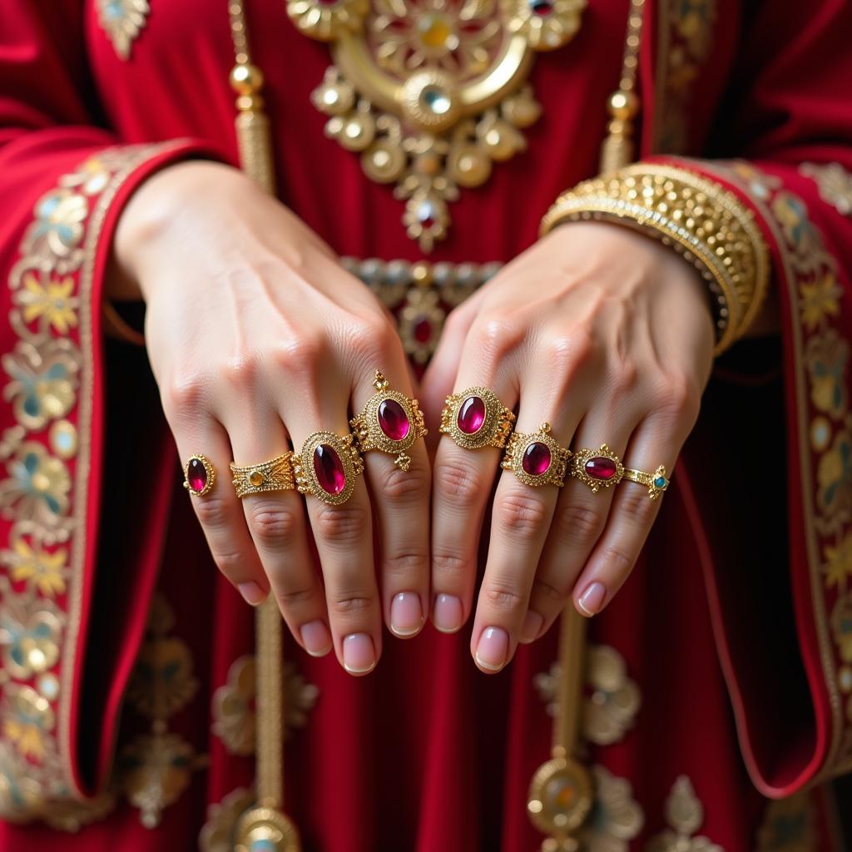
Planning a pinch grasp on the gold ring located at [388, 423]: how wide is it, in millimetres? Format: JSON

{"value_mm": 22}

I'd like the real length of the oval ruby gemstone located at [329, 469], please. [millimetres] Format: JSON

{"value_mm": 16}

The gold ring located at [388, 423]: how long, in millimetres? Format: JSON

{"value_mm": 31}

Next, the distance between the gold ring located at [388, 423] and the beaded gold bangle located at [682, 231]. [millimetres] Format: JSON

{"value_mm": 129}

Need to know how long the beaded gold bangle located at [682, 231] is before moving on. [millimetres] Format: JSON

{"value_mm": 71}

